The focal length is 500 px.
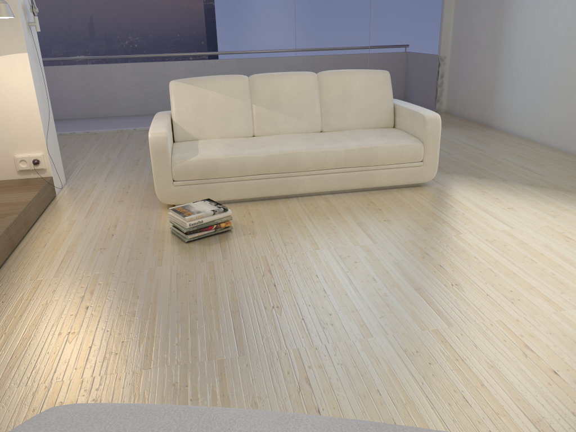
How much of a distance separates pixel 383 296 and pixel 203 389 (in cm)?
98

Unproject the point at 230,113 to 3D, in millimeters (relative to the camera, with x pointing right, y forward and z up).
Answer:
(-459, 4011, 825)

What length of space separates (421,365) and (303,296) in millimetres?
694

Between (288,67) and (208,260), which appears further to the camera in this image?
(288,67)

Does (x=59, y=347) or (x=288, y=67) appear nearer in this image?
(x=59, y=347)

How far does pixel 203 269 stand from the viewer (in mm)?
2698

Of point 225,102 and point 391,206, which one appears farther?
point 225,102

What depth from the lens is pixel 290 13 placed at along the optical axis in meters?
6.30

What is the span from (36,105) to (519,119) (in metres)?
4.77

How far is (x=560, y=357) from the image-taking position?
1.92m

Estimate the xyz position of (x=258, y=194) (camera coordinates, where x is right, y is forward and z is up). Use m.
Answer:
(-0.22, 3.69, 0.16)

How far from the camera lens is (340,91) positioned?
164 inches

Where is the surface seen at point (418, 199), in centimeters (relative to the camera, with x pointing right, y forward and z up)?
(96, 367, 12)

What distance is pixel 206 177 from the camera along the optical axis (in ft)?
11.7

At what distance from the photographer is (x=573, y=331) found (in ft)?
6.82

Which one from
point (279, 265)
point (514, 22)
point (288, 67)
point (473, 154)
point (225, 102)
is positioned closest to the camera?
point (279, 265)

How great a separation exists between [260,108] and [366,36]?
3.18 metres

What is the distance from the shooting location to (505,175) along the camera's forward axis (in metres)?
4.17

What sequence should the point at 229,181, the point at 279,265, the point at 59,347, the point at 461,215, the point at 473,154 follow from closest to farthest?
the point at 59,347, the point at 279,265, the point at 461,215, the point at 229,181, the point at 473,154

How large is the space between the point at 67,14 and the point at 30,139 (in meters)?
7.50

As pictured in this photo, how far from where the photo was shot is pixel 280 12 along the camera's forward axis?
20.6ft

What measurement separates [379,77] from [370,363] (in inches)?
116

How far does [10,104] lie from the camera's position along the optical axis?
368 centimetres
